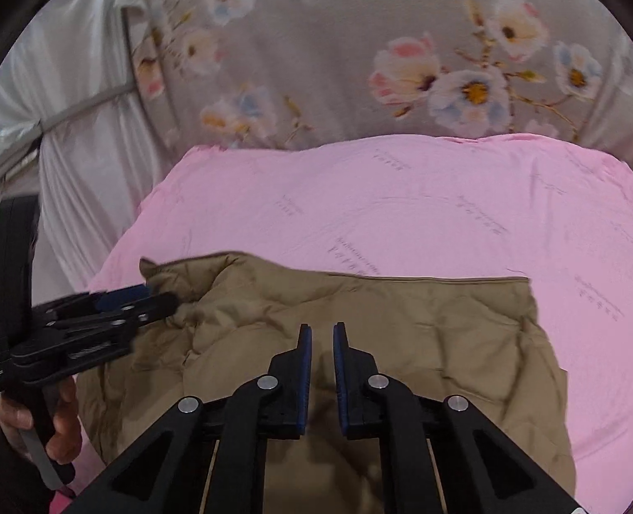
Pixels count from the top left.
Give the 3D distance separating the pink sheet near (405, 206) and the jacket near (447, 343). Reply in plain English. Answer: 28.4 cm or so.
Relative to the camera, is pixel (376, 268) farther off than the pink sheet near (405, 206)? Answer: no
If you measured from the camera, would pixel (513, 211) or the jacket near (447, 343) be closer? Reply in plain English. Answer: The jacket near (447, 343), I think.
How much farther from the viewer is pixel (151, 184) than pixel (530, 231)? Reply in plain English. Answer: 38.3 cm farther.
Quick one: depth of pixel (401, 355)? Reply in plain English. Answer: It's roughly 14.2 cm from the lens.
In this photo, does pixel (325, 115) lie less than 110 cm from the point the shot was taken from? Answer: yes
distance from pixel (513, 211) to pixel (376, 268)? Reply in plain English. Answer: My estimate is 24.9 cm.
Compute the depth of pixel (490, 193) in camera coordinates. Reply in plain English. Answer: 35.7 cm, roughly.
